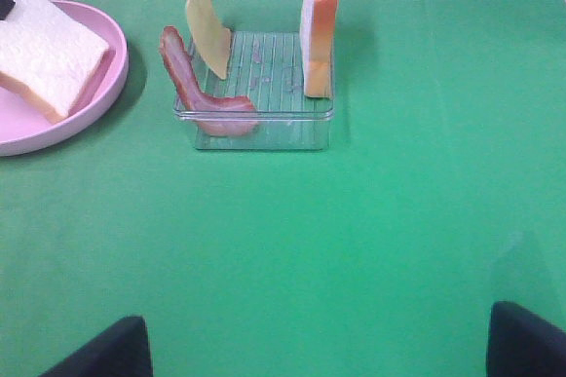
### If the plate at column 26, row 131 is the target, which direction of camera turn would worsen the aim, left or right?
(1) right
(2) left
1

### Suppose a toy car drives from the red-brown toy bacon strip at column 176, row 58 straight to the photo's left side. Does it have to cross the middle of the photo?
(1) no
(2) yes
1

### Should a stitched panorama frame go on the right or left edge to reveal more space on the side of the gripper opposite the red-brown toy bacon strip at column 176, row 58?
(1) right
(2) left
1

### Does the part of the plate at column 26, row 131 fall inside the right half of the frame?
(1) no
(2) yes
1

